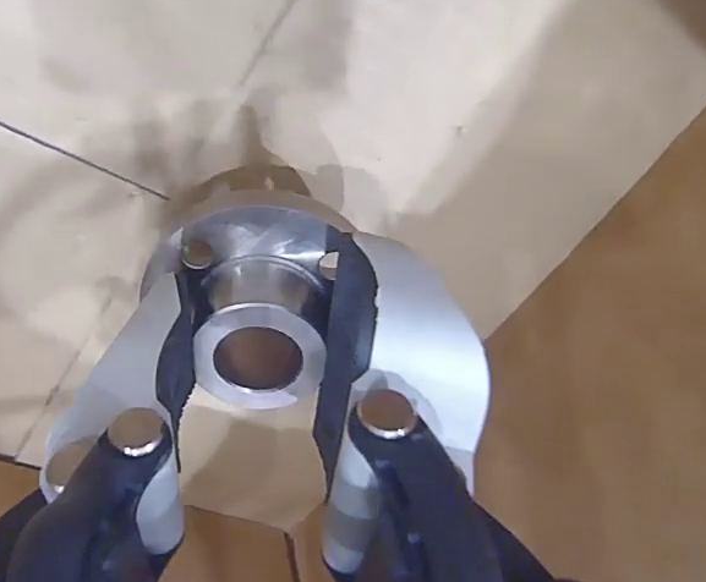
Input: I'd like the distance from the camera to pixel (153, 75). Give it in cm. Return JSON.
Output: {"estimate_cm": 12.4}
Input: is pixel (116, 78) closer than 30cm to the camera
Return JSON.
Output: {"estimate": true}
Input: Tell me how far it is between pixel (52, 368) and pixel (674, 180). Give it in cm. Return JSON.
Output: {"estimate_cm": 18.4}
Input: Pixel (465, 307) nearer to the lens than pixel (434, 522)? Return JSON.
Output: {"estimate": false}
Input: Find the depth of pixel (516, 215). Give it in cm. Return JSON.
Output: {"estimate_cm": 17.1}
